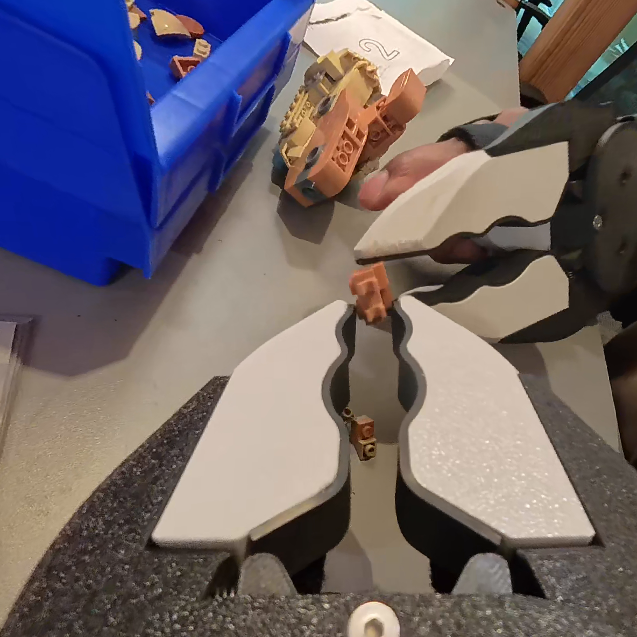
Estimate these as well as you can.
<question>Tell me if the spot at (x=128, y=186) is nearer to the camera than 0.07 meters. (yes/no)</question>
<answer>No.</answer>
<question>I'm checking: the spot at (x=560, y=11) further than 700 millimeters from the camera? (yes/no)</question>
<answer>Yes.</answer>
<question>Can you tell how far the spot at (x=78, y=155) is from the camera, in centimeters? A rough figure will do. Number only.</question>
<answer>13</answer>
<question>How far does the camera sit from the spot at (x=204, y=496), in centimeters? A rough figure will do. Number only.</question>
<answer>7</answer>
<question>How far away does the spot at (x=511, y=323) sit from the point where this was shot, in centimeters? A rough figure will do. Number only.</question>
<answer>16</answer>
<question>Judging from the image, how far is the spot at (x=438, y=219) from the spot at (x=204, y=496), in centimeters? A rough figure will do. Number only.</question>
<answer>11</answer>
